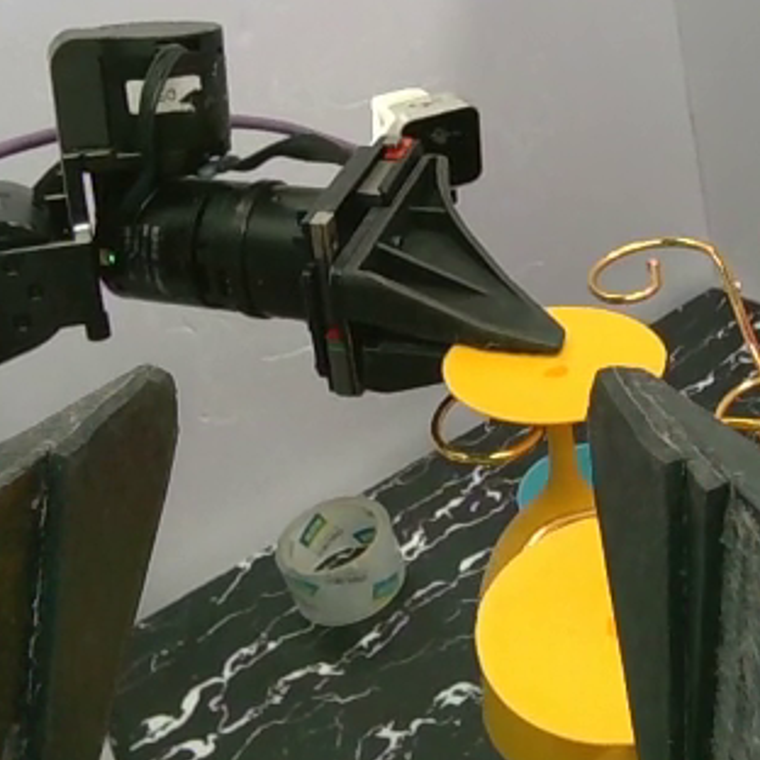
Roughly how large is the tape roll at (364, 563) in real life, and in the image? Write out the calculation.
Real size ≈ 8.9 cm
Edge pixels: (288, 588), (393, 536)
Size in pixels = √((393 - 288)² + (588 - 536)²) = 117 px
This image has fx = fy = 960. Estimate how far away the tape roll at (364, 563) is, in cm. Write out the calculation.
Depth = focal length × real size / size in pixels = 960 × 8.9 / 117 = 73.0 cm
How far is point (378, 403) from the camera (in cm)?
89.9
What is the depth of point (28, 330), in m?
0.379
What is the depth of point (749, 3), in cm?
86.4
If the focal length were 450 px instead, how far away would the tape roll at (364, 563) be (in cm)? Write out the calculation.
Depth = focal length × real size / size in pixels = 450 × 8.9 / 117 = 34.2 cm
